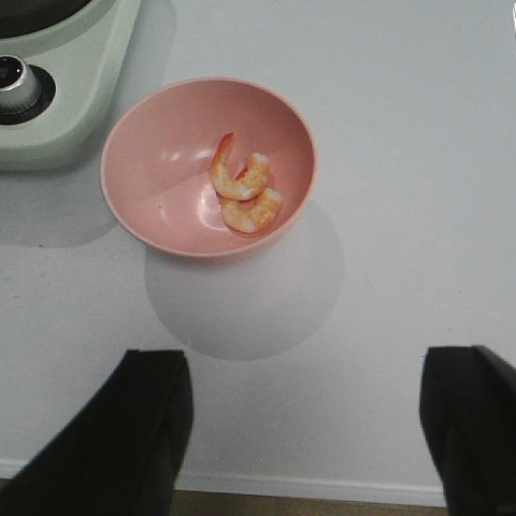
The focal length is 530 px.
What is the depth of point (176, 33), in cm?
46.0
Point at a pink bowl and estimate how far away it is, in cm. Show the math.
Location: (160, 147)
Opposite edges: (107, 142), (309, 192)
Span in pixels = √((309 − 107)² + (192 − 142)²) = 208 px
Real span ≈ 13.1 cm
Distance = focal length × real span / span in pixels = 530 × 13.1 / 208 = 33.4 cm
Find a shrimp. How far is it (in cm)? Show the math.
Location: (246, 219)
Opposite edges: (223, 218), (278, 206)
Span in pixels = √((278 − 223)² + (218 − 206)²) = 56 px
Real span ≈ 3.9 cm
Distance = focal length × real span / span in pixels = 530 × 3.9 / 56 = 36.9 cm
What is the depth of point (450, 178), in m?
0.40
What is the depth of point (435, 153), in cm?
40.9
